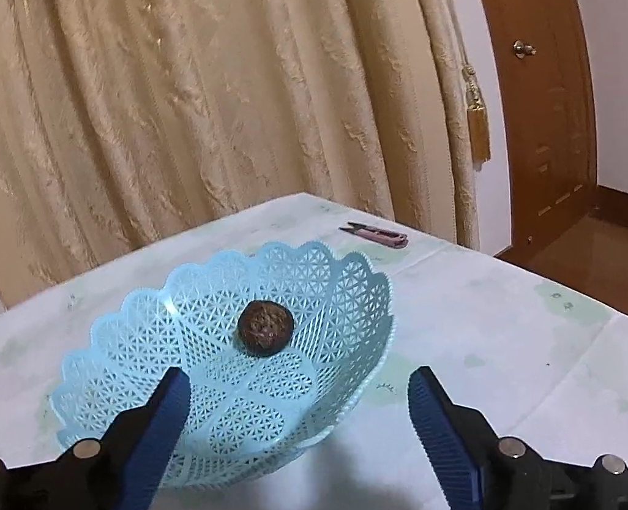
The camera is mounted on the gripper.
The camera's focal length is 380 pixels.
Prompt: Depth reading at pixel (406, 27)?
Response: The estimated depth of pixel (406, 27) from the camera is 75.9 centimetres.

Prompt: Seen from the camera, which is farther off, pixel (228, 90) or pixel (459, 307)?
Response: When pixel (228, 90) and pixel (459, 307) are compared by camera distance, the farther is pixel (228, 90).

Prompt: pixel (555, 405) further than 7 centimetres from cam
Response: yes

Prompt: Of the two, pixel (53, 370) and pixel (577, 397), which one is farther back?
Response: Of pixel (53, 370) and pixel (577, 397), the more distant from the viewpoint is pixel (53, 370).

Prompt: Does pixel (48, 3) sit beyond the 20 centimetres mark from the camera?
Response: yes

